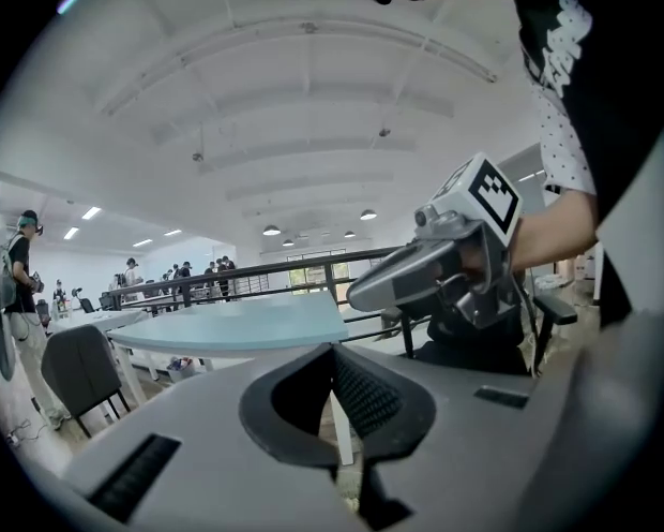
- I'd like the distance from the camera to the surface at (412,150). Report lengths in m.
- 3.50 meters
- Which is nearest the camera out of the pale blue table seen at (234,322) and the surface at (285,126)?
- the pale blue table seen at (234,322)
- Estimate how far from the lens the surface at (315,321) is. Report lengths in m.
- 0.55 meters
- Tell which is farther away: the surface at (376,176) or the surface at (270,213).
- the surface at (270,213)
